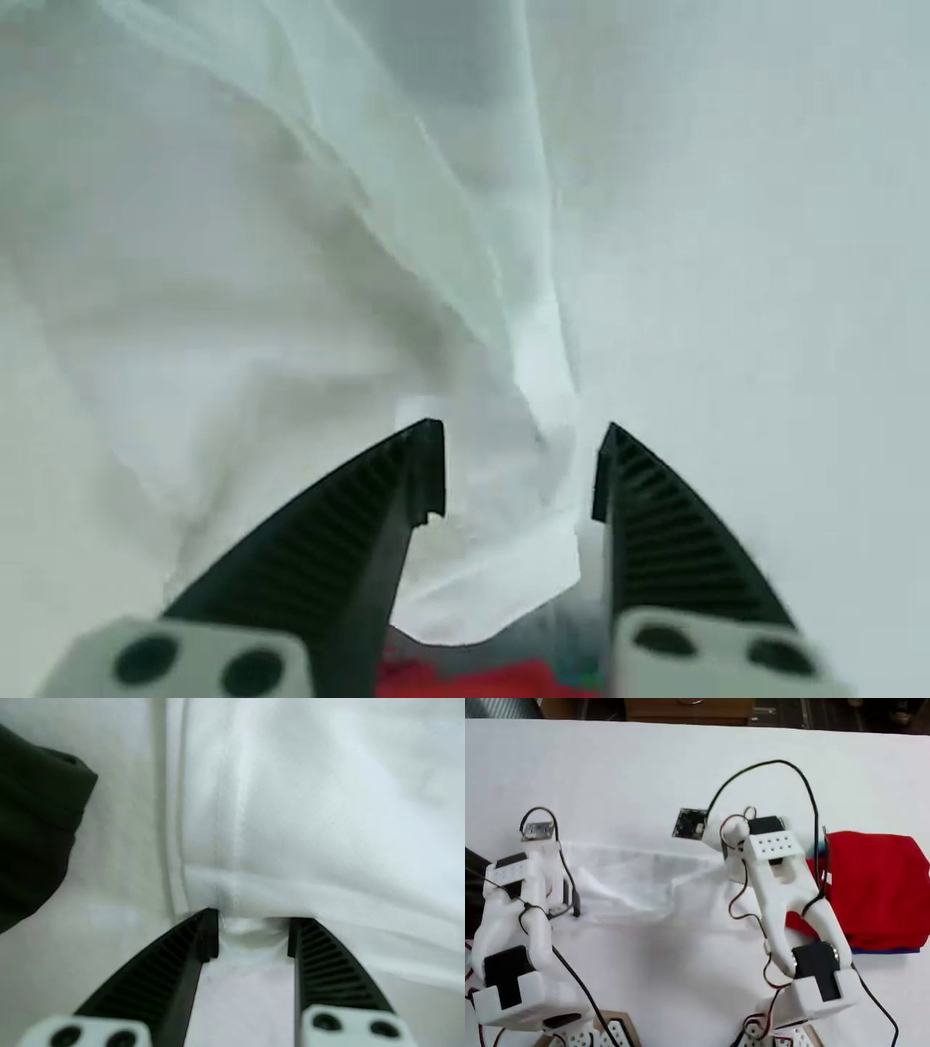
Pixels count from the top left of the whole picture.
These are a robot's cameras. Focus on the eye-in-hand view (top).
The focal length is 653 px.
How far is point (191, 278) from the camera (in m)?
0.150
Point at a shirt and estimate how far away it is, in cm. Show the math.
Position in the image: (291, 291)
Edge pixels: (40, 322), (561, 322)
Size in the image = 561 - 40 = 521 px
Physical size: about 12.2 cm
Distance = focal length * physical size / size in the image = 653 * 12.2 / 521 = 15.3 cm
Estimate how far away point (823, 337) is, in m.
0.183
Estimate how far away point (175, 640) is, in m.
0.073
